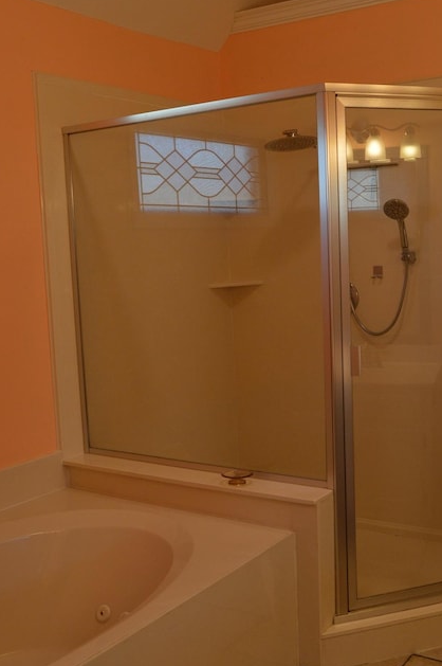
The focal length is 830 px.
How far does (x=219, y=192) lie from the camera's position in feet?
10.7

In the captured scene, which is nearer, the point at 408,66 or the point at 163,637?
the point at 163,637

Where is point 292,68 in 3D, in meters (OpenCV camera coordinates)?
(0.33, -1.20, 3.78)

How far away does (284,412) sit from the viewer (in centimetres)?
313

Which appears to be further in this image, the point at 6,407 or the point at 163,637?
the point at 6,407

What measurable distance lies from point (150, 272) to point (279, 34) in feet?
4.38

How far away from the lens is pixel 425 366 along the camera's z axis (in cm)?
297

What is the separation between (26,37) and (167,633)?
211cm

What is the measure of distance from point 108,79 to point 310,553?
202 centimetres

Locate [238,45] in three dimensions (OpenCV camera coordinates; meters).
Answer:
(0.08, -1.36, 3.94)

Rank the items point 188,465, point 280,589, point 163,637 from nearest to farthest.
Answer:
point 163,637 < point 280,589 < point 188,465

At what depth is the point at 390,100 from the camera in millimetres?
2711

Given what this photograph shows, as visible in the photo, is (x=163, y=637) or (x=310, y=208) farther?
(x=310, y=208)

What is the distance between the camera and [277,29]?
380 cm

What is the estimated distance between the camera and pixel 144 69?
11.7 feet

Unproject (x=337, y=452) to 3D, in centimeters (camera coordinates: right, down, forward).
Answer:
(38, 39, 272)

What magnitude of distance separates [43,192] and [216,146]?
668mm

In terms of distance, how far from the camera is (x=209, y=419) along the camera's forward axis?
335cm

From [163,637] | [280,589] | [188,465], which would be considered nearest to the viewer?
[163,637]

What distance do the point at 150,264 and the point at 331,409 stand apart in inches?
40.0

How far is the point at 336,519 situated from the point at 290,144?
1.28 m

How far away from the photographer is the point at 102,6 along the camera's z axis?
328cm

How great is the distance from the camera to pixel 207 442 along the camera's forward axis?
3.22 m
